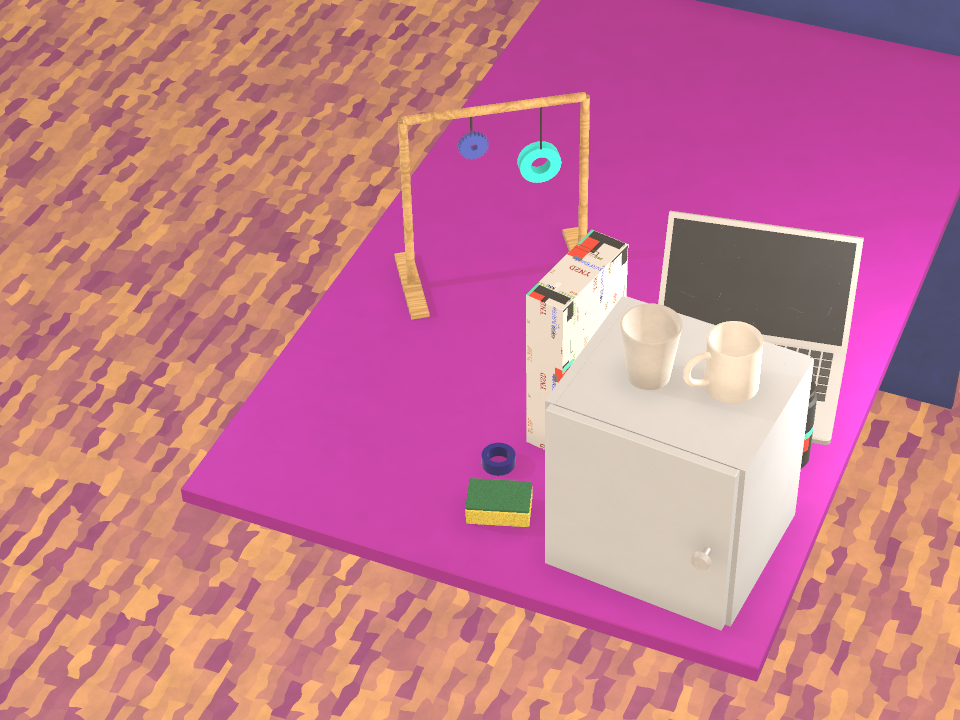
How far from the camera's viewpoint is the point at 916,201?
138.04 inches

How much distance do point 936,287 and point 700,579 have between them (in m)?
1.61

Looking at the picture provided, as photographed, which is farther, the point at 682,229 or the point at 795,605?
the point at 795,605

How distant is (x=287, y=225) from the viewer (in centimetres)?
488.5

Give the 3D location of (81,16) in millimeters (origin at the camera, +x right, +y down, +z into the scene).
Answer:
(-1077, -929, 5566)

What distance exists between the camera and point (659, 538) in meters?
2.76

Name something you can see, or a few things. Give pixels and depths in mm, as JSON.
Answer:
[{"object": "gear", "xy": [473, 150], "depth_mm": 3191}]

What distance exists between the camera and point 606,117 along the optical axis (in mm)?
3702

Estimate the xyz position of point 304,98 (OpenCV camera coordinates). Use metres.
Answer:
(-0.449, -0.669, 5.265)

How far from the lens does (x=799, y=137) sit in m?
3.65

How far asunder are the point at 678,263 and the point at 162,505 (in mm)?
1449

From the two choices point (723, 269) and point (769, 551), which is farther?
point (723, 269)

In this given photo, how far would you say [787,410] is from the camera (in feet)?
8.94

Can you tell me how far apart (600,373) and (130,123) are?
8.940ft

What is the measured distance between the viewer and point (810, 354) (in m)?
3.21

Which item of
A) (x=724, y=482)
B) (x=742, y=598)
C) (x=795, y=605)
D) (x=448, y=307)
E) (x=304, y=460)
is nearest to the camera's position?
(x=724, y=482)

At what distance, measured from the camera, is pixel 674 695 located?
3.83 metres

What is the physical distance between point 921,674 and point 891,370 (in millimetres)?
771
